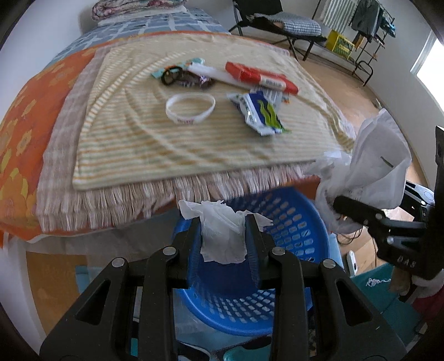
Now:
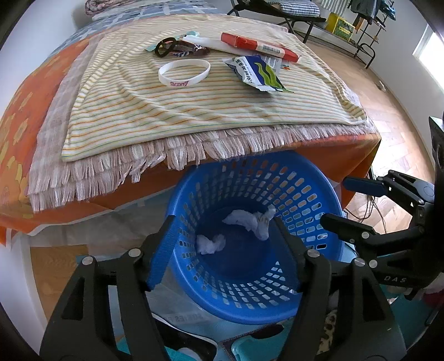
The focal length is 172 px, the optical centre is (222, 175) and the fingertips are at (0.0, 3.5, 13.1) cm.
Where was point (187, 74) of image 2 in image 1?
[193, 109]
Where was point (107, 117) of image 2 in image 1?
[117, 149]
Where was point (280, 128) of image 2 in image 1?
[276, 169]
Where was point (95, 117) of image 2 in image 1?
[104, 147]
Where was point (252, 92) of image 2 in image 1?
[253, 131]
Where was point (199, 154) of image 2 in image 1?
[204, 195]
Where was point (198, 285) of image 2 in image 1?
[196, 300]
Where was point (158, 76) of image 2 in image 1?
[165, 110]
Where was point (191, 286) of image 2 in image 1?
[191, 301]
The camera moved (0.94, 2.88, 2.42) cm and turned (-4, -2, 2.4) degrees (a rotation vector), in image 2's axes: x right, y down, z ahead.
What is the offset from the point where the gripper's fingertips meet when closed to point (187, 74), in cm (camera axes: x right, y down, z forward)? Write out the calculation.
Match in image 1: (193, 109)
Lens distortion: too large to triangulate
Depth ~ 20.1 cm
Right of the camera ~ -4.8 cm
Down from the camera ~ -13.7 cm
Offset = (right, down, depth) - fingertips = (-4.8, -13.7, 20.1) - (0.0, 3.5, 13.1) = (-4.8, -17.2, 7.0) cm
If I closed now, would that point be between the fingertips? no
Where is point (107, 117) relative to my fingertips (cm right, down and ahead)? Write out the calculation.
Match in image 1: (117, 149)
Lens distortion: too large to triangulate
Depth ~ 16.2 cm
Right of the camera ~ -13.7 cm
Down from the camera ~ -6.9 cm
Offset = (right, down, depth) - fingertips = (-13.7, -6.9, 16.2) - (0.0, 3.5, 13.1) = (-13.7, -10.4, 3.1) cm
If I closed now, would that point be between the fingertips? no
